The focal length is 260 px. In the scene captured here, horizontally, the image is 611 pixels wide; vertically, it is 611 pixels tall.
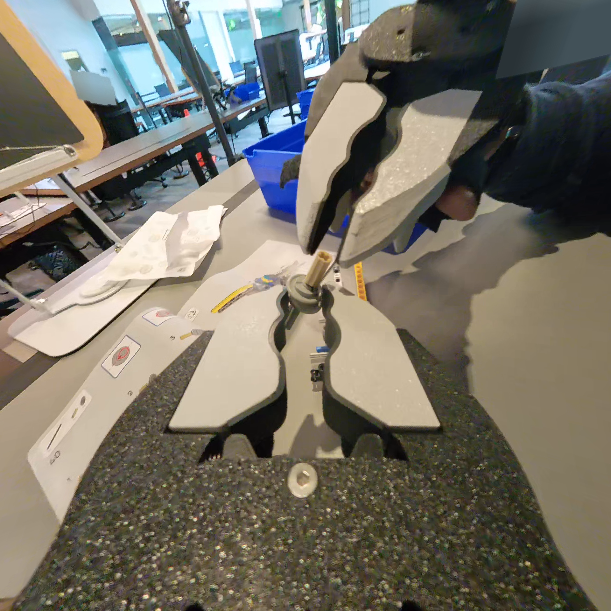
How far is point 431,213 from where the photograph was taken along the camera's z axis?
14.1cm

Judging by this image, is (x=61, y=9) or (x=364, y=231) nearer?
(x=364, y=231)

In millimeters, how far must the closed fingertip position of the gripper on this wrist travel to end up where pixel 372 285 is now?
167

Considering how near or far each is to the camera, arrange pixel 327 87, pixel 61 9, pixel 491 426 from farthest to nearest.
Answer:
pixel 61 9 → pixel 327 87 → pixel 491 426

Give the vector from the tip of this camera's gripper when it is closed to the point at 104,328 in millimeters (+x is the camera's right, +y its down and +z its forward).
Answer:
(-255, 39, 182)

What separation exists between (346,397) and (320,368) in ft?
0.46

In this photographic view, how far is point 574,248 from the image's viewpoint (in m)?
0.27

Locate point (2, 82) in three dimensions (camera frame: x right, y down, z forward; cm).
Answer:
(-36.3, -26.7, 30.7)

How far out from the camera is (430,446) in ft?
0.19

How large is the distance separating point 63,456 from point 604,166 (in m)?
0.52

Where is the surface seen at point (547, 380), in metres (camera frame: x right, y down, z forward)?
(0.178, 0.055, 0.189)

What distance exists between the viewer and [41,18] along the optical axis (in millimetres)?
4423

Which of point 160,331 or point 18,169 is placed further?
point 18,169

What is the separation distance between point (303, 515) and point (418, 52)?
0.18 metres

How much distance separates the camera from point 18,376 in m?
0.29

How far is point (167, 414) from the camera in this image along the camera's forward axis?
0.07m

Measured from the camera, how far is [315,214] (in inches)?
4.32

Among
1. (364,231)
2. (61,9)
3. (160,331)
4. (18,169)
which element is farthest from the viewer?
(61,9)

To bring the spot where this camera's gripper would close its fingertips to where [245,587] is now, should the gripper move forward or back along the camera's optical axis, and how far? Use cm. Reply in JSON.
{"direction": "back", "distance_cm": 10.6}

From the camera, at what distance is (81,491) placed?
0.169 ft

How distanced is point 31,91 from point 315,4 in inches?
284.41

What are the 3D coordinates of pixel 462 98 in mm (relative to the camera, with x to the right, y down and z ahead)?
(67, -88, 109)

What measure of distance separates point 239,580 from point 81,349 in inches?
14.64

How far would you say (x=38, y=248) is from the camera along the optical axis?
3.998 feet

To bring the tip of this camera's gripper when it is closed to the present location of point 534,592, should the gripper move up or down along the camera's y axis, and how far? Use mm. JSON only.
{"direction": "down", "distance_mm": 52}

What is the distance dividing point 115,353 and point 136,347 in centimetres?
2.6

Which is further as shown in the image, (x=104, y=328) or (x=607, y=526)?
(x=104, y=328)
